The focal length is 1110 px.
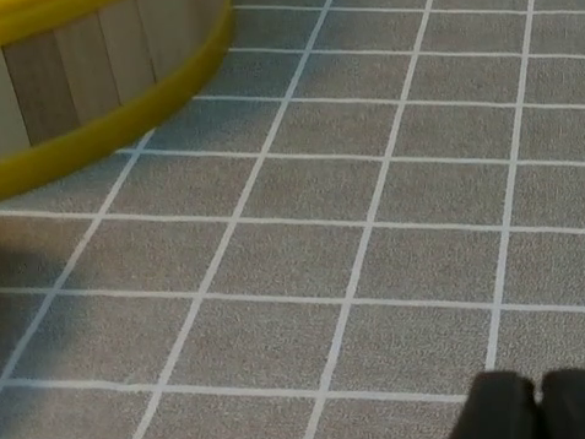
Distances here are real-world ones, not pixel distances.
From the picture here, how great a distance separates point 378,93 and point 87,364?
157mm

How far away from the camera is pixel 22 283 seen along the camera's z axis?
359 millimetres

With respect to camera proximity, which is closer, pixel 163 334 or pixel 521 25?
pixel 163 334

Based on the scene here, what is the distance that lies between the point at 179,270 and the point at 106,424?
61 millimetres

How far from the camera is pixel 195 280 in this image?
0.351 m

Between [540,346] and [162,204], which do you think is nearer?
[540,346]

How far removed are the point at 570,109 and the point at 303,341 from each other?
0.145 metres

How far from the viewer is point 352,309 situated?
1.091ft

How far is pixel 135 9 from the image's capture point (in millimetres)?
383

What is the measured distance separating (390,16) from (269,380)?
0.209 meters

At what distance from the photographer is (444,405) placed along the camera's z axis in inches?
11.71

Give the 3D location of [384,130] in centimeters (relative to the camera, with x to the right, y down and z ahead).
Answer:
(3.3, -3.2, 40.4)

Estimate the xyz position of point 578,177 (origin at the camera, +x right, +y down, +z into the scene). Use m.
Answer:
(0.096, -0.014, 0.368)

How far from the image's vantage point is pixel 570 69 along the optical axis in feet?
1.386

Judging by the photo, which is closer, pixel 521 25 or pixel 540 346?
pixel 540 346

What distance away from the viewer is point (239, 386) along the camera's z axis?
314mm

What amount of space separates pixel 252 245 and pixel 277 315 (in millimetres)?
34

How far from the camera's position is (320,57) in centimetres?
44.8

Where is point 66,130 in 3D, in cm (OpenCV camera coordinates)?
(-7.3, -3.0, 38.4)

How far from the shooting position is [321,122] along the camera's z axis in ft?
1.351

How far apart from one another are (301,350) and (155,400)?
41mm
